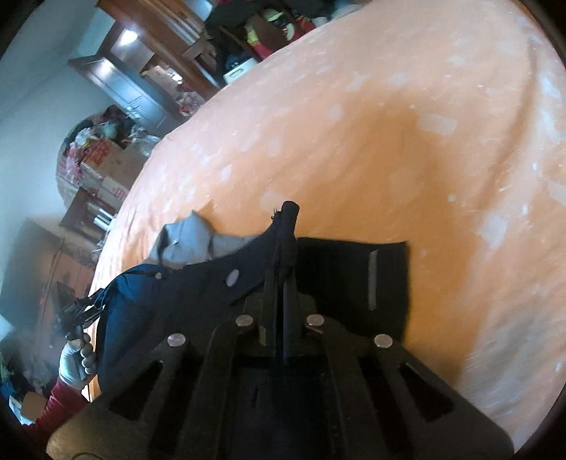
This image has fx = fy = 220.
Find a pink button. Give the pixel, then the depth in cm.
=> I can't tell, because I don't see any pink button.
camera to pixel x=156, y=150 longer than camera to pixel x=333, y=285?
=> Yes.
